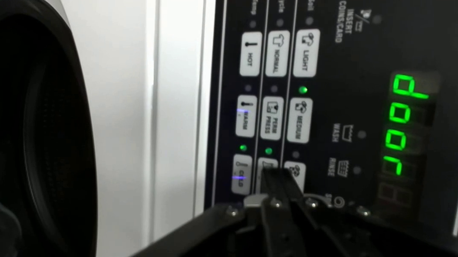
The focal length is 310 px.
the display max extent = 65 mm
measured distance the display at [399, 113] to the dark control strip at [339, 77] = 35 mm
